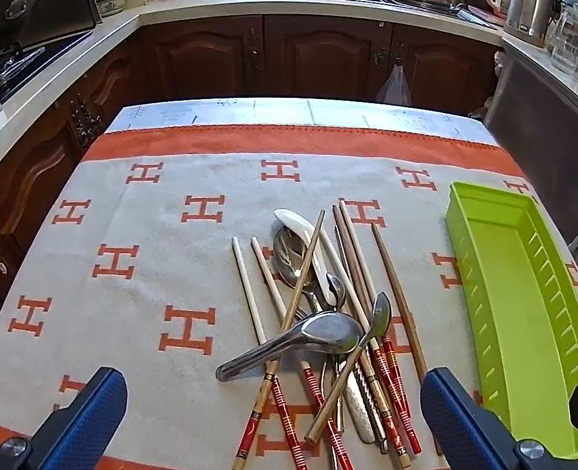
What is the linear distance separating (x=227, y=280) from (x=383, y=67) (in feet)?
3.045

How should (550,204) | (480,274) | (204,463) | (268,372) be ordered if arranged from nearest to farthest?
(204,463), (268,372), (480,274), (550,204)

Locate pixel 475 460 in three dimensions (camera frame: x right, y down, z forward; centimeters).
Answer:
(4.8, 5.5, 6.8)

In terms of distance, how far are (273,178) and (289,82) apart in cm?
71.2

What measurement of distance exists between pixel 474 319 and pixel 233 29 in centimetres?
94.9

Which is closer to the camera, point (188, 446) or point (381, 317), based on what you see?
point (188, 446)

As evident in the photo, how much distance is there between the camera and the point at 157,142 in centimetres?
49.2

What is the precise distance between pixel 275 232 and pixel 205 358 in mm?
152

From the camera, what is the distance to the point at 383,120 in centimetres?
56.3

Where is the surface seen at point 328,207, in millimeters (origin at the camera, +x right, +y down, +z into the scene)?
(45, -31, 402)

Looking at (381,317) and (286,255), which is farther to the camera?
(286,255)

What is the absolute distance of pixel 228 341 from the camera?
286 mm

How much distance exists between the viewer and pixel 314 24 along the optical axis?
2.945 feet

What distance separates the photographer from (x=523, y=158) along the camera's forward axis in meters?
0.845

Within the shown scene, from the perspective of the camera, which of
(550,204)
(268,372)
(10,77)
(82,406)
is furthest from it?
(550,204)

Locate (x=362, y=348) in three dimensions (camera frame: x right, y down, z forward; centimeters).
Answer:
(5.9, 8.9, 27.1)

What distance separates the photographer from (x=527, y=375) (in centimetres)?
26.1

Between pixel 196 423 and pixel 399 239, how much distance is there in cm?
26.8

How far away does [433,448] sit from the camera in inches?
8.80

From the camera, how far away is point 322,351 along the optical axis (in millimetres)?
260

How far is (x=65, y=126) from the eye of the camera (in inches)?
22.85

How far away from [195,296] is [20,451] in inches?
10.31
